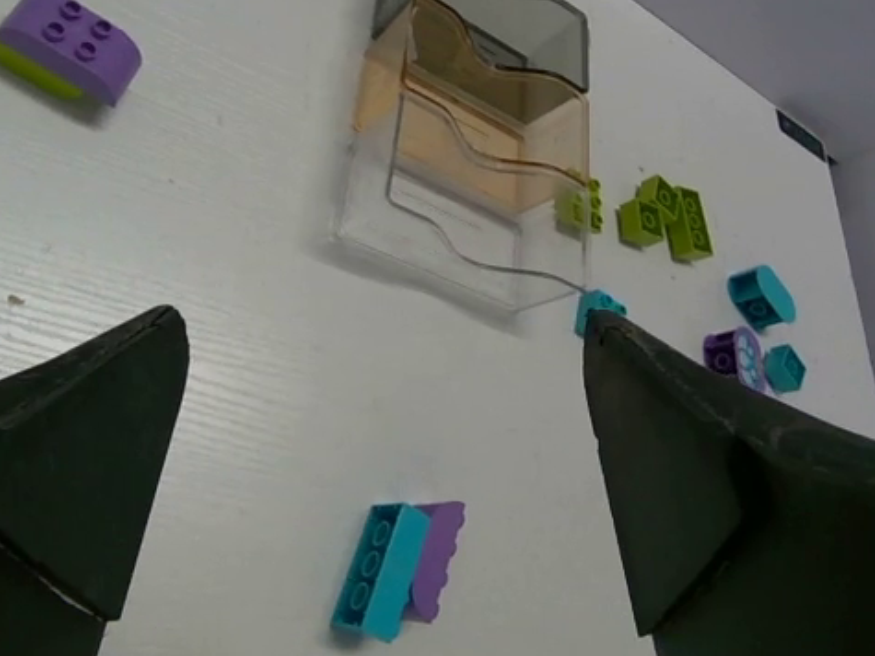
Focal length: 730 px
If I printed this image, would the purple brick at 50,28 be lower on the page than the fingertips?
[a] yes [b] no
b
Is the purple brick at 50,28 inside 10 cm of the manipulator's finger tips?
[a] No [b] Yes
a
